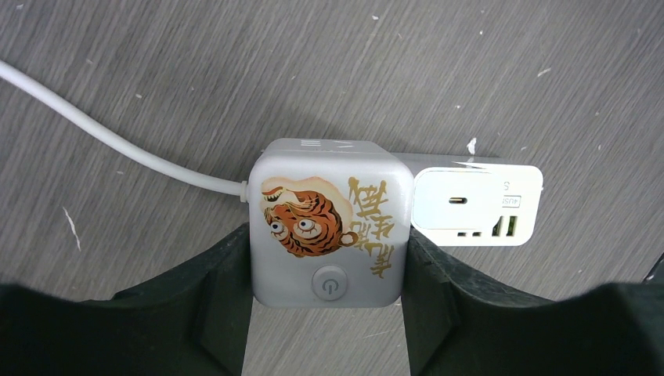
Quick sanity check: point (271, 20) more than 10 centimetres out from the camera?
yep

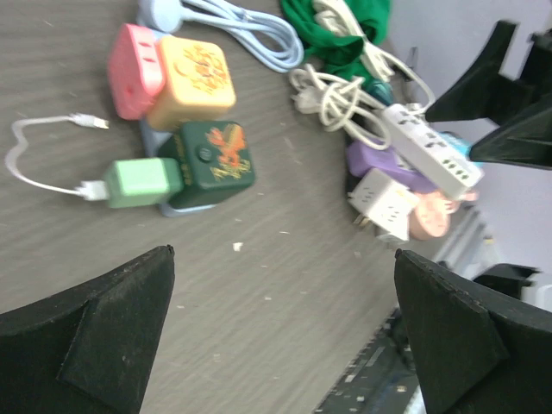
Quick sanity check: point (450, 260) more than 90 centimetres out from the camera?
nope

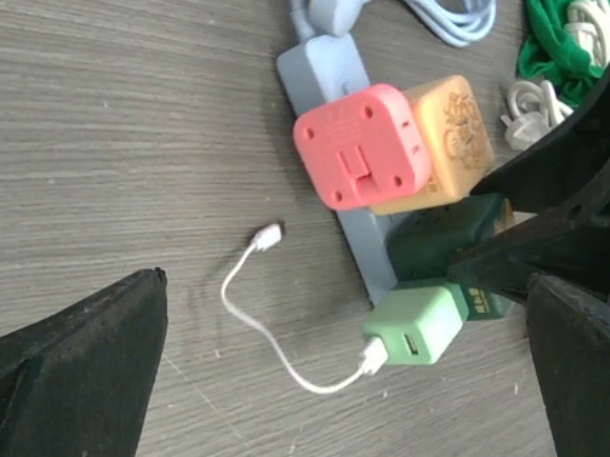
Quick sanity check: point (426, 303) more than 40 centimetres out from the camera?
nope

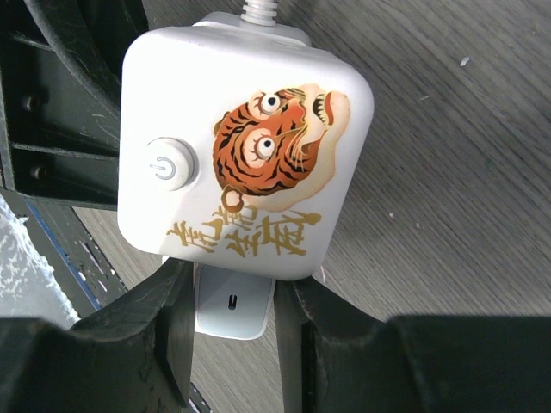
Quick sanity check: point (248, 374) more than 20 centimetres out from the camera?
yep

